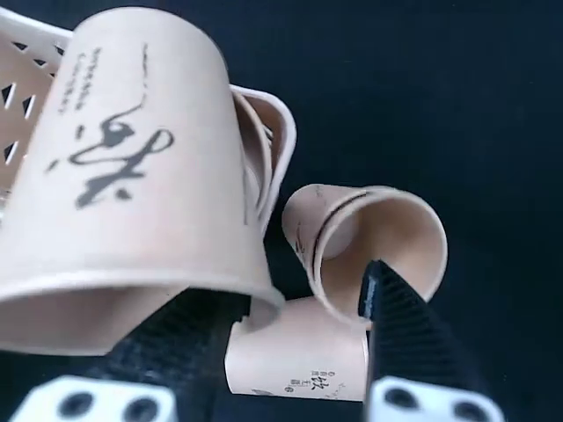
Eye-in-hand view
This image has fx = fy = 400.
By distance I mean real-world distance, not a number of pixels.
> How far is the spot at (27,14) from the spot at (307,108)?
I get 22.5 cm.
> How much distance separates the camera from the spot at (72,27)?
That's 30.3 cm.
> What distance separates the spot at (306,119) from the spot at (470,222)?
Just about 14.8 cm.
